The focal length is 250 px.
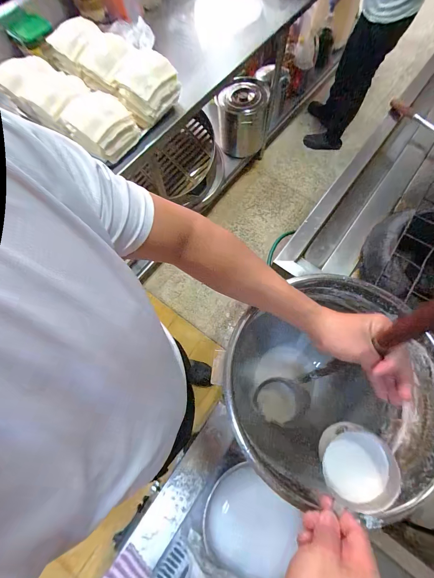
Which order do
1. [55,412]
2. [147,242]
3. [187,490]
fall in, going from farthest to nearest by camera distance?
[187,490] > [147,242] > [55,412]

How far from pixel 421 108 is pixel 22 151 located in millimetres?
1682

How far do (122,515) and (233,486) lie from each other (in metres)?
0.85

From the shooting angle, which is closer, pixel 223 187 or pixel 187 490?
pixel 187 490

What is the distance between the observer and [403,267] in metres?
0.68

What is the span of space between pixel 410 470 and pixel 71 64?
1438mm

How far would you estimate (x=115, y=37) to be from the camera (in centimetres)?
85.7

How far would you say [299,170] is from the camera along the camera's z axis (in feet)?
6.21

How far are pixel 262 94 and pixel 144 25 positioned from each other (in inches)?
30.98

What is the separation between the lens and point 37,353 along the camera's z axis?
0.19 metres

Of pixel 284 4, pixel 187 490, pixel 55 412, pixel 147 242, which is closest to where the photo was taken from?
pixel 55 412

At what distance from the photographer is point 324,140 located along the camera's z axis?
193.4 centimetres

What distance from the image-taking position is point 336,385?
584 mm

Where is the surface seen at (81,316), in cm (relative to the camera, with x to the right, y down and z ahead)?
(-11.7, 2.4, 21.5)

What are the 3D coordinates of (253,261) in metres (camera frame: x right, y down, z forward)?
(0.054, -0.041, 0.371)

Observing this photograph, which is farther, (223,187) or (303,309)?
(223,187)

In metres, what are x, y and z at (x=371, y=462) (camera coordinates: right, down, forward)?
(0.197, 0.221, 0.318)

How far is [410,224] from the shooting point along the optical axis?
72.4 cm

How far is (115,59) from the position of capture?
0.87 meters

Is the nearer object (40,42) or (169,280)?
(40,42)

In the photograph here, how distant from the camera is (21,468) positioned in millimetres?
183

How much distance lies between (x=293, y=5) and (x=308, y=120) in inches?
32.52

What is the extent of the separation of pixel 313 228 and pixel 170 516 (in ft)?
2.74
